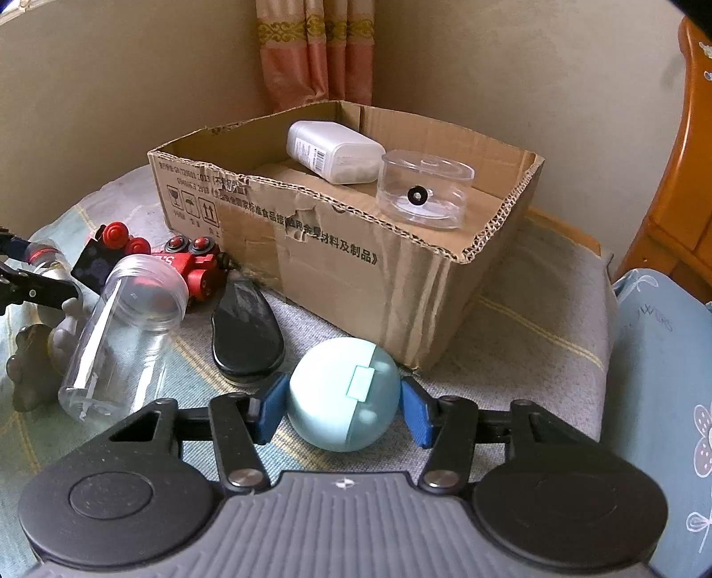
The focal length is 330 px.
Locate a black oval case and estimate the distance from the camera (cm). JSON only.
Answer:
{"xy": [247, 333], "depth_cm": 17.5}

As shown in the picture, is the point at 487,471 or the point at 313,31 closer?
the point at 487,471

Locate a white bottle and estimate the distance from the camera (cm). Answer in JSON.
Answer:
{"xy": [333, 151], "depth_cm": 26.8}

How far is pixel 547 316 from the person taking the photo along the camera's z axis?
0.206 meters

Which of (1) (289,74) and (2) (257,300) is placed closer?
(2) (257,300)

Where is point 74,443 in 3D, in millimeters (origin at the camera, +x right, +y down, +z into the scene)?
(-149, 77, 126)

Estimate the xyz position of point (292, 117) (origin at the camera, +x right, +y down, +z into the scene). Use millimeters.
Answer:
(-56, -203, 315)

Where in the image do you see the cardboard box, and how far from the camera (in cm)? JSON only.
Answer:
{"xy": [356, 253], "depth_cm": 14.2}

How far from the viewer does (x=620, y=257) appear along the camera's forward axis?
0.629 metres

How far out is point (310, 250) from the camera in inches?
6.28

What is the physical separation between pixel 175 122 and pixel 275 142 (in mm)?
420

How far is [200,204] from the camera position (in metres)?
0.201

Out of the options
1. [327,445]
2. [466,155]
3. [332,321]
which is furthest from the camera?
[466,155]

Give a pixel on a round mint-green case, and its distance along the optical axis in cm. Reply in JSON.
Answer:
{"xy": [342, 393], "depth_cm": 12.0}

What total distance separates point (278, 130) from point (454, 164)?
184mm

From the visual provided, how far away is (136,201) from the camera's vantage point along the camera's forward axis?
30.5cm

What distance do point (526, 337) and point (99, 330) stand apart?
249 millimetres

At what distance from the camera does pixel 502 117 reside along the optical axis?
654 mm

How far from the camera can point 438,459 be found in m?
0.063

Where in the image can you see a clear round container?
(422, 189)

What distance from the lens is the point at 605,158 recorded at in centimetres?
53.4

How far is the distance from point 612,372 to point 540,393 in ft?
1.103

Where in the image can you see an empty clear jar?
(120,329)
